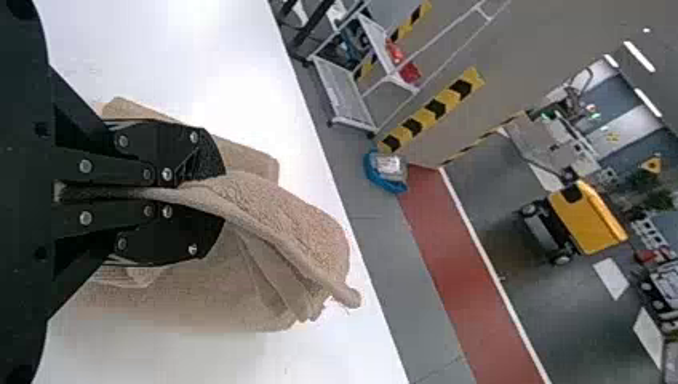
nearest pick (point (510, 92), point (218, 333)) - Point (218, 333)
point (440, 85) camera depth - 212cm
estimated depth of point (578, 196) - 365cm
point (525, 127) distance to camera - 582cm
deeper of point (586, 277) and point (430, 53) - Point (586, 277)
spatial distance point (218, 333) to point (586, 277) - 547cm
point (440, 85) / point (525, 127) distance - 446cm
